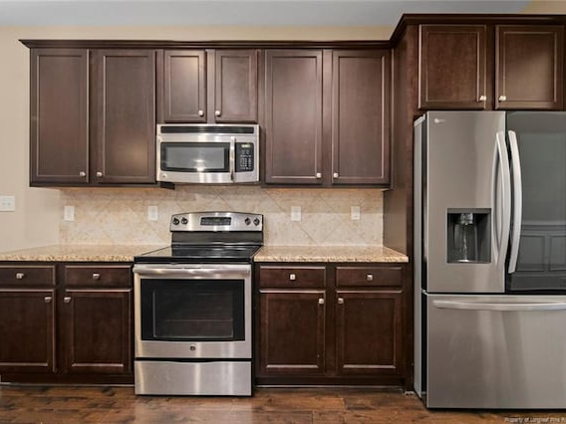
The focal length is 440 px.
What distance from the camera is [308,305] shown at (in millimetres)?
2829

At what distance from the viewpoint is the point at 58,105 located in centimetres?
320

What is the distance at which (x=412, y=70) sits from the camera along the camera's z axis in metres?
2.73

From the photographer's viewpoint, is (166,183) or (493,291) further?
(166,183)

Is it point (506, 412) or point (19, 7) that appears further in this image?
point (19, 7)

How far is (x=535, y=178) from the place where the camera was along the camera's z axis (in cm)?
247

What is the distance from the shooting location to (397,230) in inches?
119

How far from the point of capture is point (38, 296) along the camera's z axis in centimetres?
288

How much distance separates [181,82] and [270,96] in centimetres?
65

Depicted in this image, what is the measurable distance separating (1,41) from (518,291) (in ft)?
13.9

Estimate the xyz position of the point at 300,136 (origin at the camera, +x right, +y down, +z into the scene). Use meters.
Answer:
(0.13, -0.55, 3.17)

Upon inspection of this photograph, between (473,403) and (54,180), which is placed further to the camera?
(54,180)

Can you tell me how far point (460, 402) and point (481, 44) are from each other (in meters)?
2.18

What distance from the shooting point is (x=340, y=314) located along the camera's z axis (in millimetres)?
2824

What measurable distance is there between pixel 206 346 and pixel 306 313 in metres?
0.67

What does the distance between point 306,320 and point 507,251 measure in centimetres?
128

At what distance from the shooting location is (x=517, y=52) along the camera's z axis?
2.69 m

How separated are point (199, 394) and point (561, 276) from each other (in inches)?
90.3

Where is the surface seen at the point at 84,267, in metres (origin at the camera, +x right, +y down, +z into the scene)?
(-1.29, 0.36, 2.88)

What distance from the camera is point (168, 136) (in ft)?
10.3

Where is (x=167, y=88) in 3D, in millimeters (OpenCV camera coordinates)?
(-832, -898, 3188)
